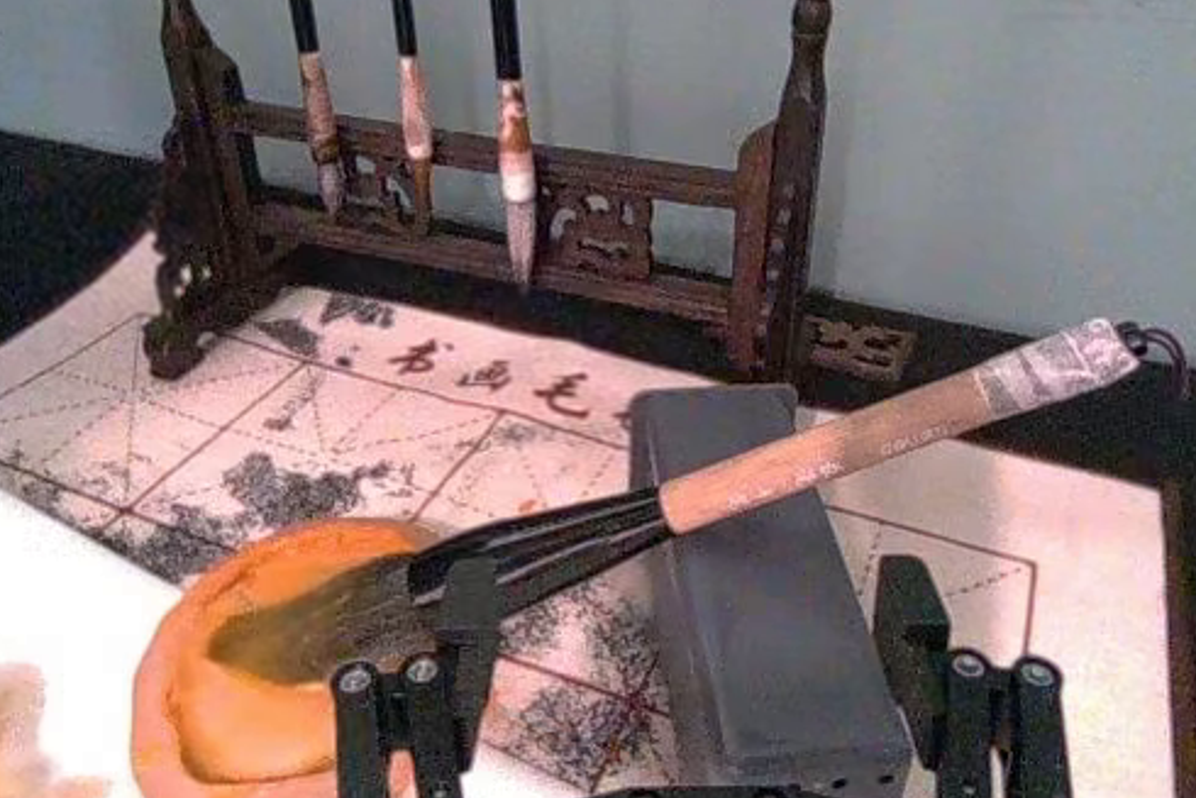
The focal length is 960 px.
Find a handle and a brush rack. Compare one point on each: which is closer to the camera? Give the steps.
Handle: at (1084, 357), depth ~ 21.1 cm
Brush rack: at (228, 233), depth ~ 41.9 cm
Compare the depths: 21.1 < 41.9
Answer: handle
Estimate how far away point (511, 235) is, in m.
0.35
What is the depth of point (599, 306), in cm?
45.1
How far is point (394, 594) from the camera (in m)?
0.25
